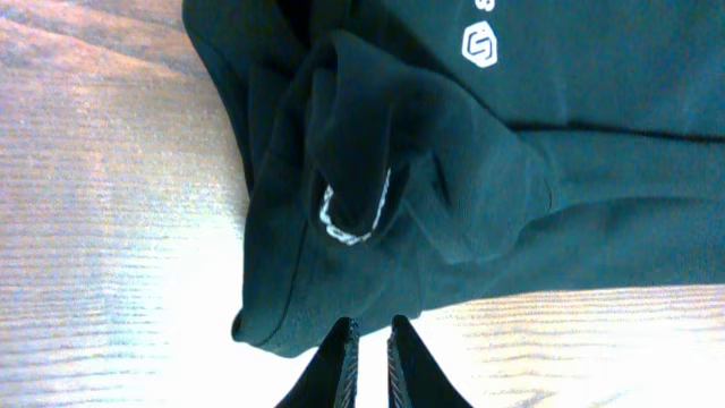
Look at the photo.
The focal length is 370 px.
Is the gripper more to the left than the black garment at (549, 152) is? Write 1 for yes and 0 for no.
1
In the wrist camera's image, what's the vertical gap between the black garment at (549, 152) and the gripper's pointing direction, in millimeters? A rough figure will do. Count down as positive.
-9
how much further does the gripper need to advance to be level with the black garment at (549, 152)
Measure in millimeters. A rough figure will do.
124
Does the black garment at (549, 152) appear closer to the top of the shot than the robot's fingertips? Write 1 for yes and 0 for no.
1
